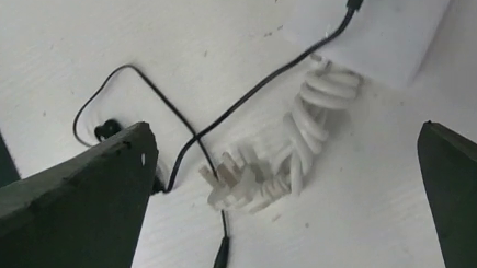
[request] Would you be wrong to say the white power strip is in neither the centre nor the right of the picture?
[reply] Yes
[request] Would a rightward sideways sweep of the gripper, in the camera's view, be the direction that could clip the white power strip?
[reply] Yes
